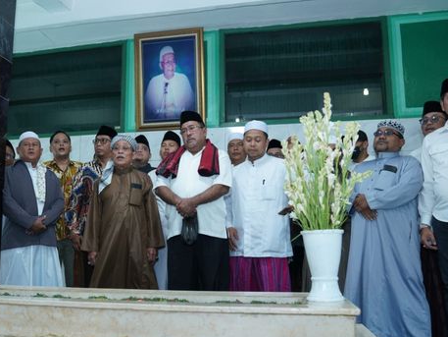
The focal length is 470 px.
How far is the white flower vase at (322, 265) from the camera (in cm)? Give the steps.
Endpoints: (322, 229), (323, 302)
Physical size ≈ 26.5 cm
Apparent size = √((323 − 322)² + (302 − 229)²) = 73 px
Depth = focal length × physical size / apparent size = 470 × 26.5 / 73 = 170.6 cm
